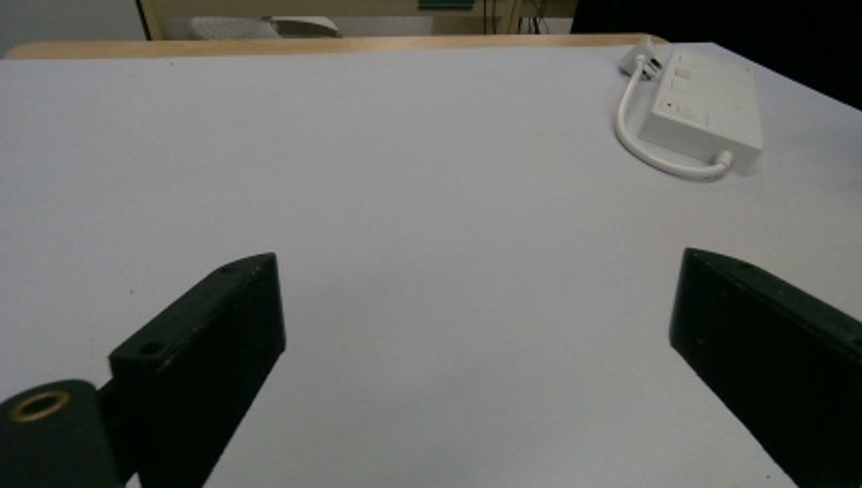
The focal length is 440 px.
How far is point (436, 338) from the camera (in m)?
0.197
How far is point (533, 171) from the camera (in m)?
0.305
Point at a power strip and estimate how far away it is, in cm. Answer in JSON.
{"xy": [702, 123], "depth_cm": 34.4}
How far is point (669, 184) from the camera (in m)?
0.319
